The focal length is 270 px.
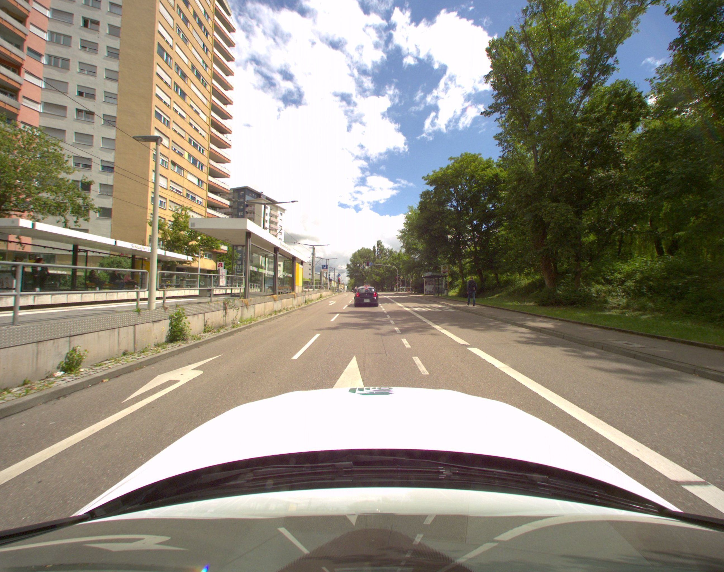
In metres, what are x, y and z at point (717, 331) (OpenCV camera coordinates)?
(9.94, 1.32, 7.70)

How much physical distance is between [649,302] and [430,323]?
10.7 m

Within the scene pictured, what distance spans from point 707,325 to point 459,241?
18996mm

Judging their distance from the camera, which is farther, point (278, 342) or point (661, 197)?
point (661, 197)

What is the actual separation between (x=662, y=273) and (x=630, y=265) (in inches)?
117

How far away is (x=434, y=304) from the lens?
20.2 metres

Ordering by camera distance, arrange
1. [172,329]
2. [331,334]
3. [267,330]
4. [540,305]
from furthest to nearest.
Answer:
[540,305] → [267,330] → [331,334] → [172,329]

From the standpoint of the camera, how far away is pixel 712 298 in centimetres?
1048

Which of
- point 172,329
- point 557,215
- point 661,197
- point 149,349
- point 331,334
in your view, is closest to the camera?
point 149,349

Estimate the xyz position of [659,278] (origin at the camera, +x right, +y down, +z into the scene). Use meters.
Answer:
(14.71, -0.29, 13.61)

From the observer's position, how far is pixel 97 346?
16.0ft

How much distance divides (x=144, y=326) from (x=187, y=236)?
3184 centimetres

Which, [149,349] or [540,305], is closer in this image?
[149,349]

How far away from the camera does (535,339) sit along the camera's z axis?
743 centimetres

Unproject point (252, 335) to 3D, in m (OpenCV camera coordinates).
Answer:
(-3.54, 1.56, 8.36)

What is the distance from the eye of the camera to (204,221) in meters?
10.6

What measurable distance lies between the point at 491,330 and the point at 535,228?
861 centimetres

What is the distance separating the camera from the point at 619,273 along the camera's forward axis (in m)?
15.5

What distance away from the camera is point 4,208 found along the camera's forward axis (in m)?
23.6

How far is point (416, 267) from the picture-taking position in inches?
1595

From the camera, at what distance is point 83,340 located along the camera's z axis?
465 cm

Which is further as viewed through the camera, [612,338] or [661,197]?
[661,197]

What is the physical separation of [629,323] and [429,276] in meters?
24.7
